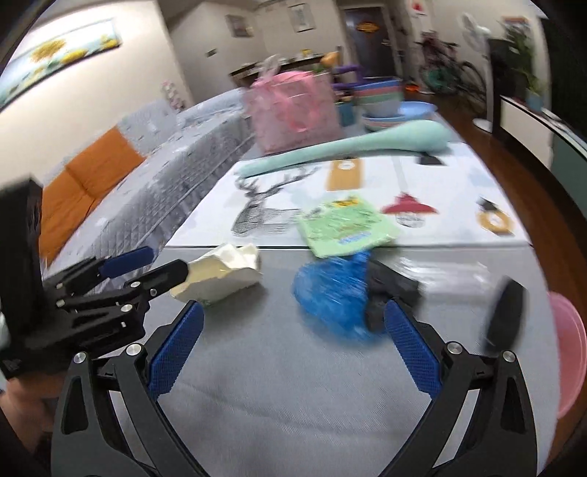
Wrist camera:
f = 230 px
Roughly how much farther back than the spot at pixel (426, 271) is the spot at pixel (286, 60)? 249.2 cm.
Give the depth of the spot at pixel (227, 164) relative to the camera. 136.6 cm.
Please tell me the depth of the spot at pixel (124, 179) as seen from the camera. 107.9 cm.
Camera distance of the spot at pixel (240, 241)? 32.7 cm.
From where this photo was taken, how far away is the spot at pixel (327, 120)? 45.7 cm.
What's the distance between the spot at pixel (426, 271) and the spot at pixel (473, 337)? 8.8 cm.
